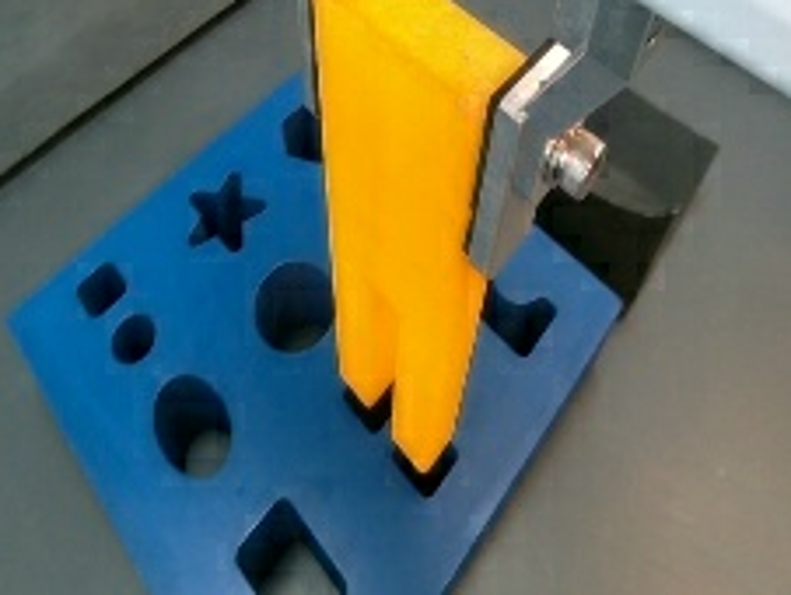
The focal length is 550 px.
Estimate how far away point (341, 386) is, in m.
0.26
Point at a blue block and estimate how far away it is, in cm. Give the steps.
Location: (162, 334)
Endpoints: (61, 273), (480, 533)
Apparent span = sqrt((480 - 61)^2 + (533 - 273)^2) = 493 px
True span ≈ 23.8 cm
Distance from the camera = focal length * true span / apparent span = 550 * 23.8 / 493 = 26.6 cm
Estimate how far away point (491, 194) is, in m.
0.11
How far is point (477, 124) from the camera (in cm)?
11.1
